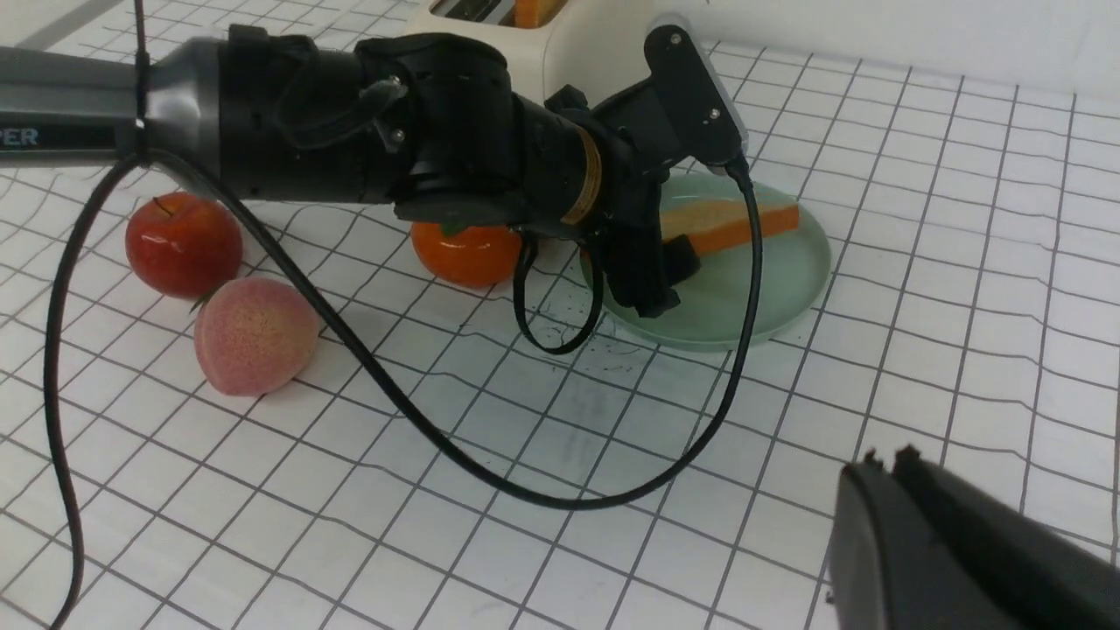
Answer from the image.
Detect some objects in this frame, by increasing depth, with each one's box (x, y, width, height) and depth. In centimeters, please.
1. peach: [194, 276, 126, 121], 51.5 cm
2. green plate: [604, 173, 227, 179], 56.3 cm

